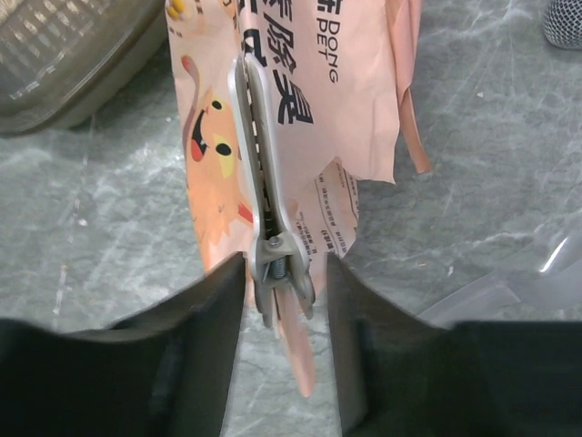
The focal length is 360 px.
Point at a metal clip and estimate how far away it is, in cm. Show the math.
Pixel: (277, 255)
Edges: (238, 56), (283, 287)
Size in the image = √((283 - 238)² + (287 - 56)²) = 235 px
Real size ≈ 9.0 cm
Depth = focal length · real size / size in the image = 360 · 9.0 / 235 = 13.8 cm
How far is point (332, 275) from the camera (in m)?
0.118
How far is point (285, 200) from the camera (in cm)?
13.6
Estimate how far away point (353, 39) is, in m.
0.194
